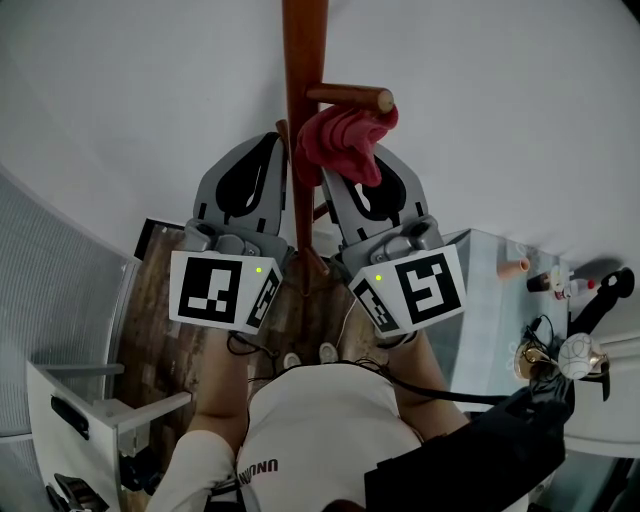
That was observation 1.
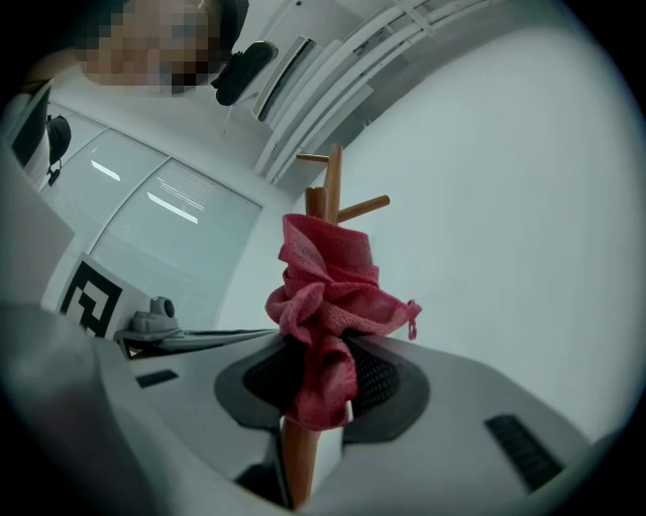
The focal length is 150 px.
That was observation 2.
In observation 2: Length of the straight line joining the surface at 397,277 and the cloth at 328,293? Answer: 30.2 cm
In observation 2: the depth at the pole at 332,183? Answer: 24.2 cm
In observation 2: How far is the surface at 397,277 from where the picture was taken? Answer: 34.2 cm
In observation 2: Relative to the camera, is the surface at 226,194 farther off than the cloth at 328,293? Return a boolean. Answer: true
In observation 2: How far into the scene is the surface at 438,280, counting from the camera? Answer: 26.4 cm
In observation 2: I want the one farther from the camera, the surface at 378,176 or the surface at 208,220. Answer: the surface at 208,220
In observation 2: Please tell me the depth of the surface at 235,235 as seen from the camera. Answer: 114.1 cm
